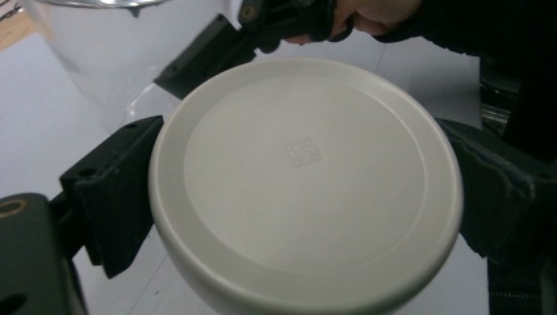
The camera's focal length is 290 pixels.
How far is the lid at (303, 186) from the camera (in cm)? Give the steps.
Physical span ≈ 7.7 cm
Endpoints: (150, 186), (460, 186)
Apparent span = 460 - 150 = 310 px
Distance from the camera = focal length · physical span / apparent span = 290 · 7.7 / 310 = 7.2 cm
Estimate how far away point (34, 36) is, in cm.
33.8
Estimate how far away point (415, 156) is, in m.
0.077
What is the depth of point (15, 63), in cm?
30.8
